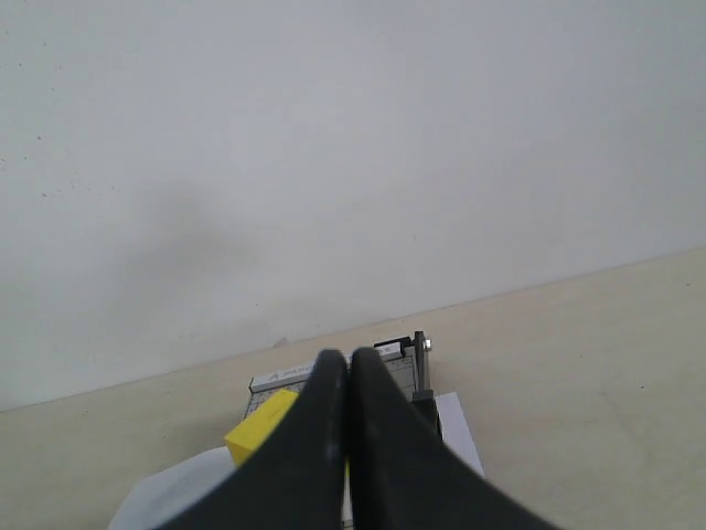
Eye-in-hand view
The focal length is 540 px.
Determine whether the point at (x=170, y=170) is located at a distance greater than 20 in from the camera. Yes.
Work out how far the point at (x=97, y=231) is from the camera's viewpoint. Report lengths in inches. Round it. 27 in.
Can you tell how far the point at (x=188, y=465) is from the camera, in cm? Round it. 48 cm.
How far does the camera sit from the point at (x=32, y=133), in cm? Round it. 65 cm.
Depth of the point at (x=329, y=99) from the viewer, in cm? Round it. 60 cm.
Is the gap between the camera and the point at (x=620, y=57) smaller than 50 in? Yes.
